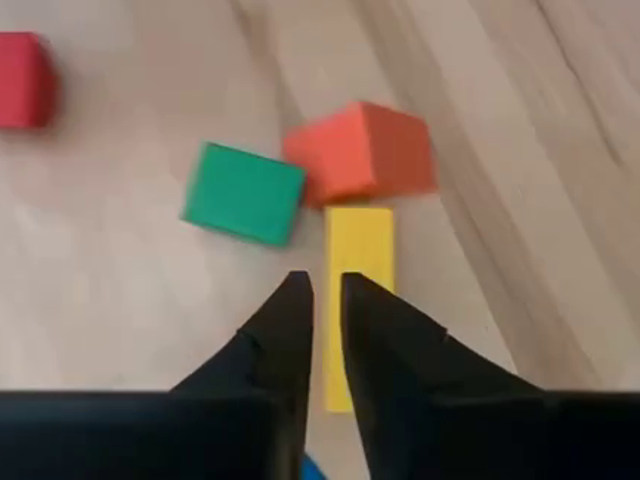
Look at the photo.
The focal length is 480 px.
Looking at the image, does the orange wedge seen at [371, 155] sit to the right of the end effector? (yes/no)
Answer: yes
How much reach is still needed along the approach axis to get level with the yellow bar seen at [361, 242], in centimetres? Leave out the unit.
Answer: 6.0
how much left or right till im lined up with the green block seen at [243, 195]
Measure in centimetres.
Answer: 2.3 to the left
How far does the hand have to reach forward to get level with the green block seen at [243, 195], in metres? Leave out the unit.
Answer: 0.065
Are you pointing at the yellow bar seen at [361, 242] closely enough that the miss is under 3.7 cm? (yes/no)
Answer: yes
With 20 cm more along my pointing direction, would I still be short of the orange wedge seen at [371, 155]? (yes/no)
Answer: no
